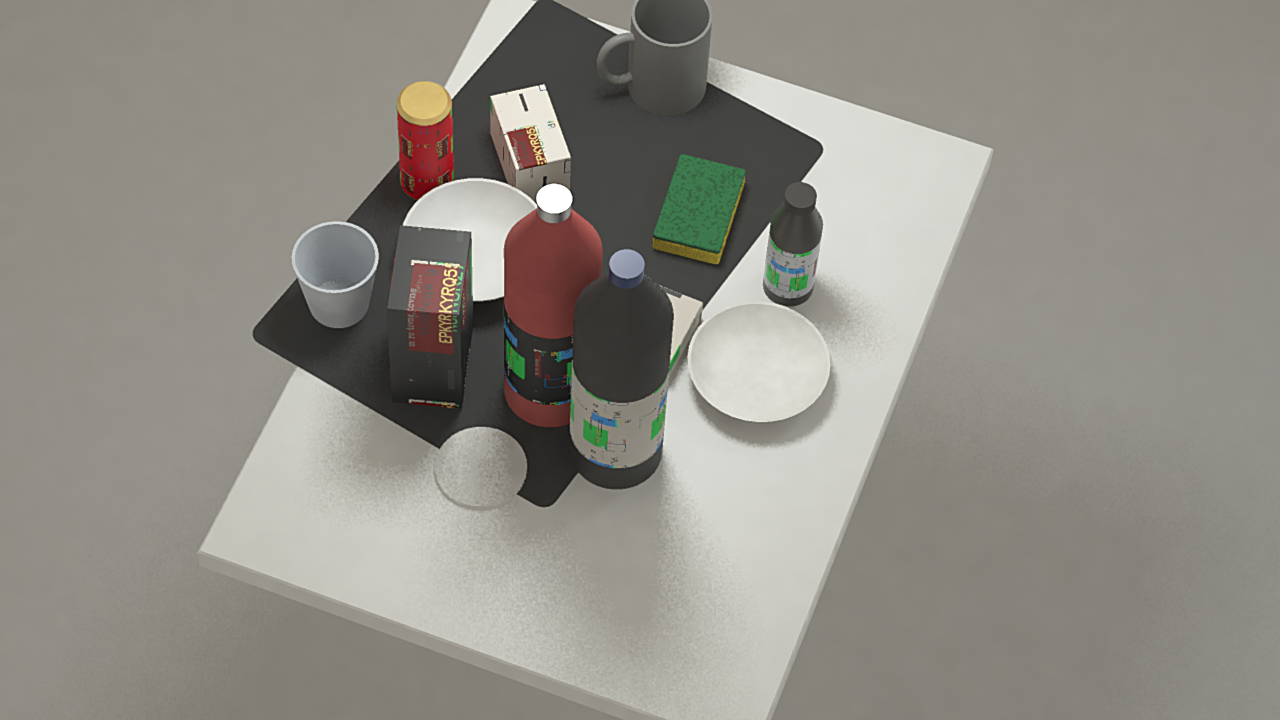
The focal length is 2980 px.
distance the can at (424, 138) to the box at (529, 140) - 0.4 feet.
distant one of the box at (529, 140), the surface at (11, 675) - The surface at (11, 675).
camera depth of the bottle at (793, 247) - 9.3 feet.
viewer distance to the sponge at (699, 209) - 9.6 feet.
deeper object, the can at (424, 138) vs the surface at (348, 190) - The surface at (348, 190).
